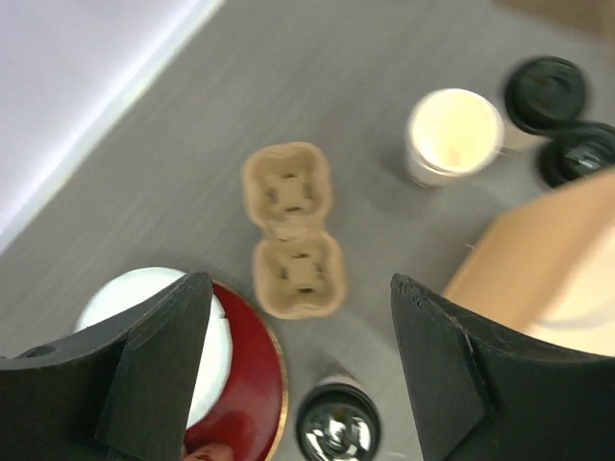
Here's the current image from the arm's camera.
**Width of the round black plastic sip lid @ x=545, y=91 please.**
8cm

**Would you say the round black plastic sip lid @ x=545, y=91 or the white paper plate @ x=137, y=285 is farther from the camera?**
the white paper plate

**Please tell me the depth of the round dark red plate @ x=246, y=420 as seen from the camera.**
49cm

**How far away from the viewer does the brown moulded-pulp cup carrier @ x=300, y=279 sit?**
48cm

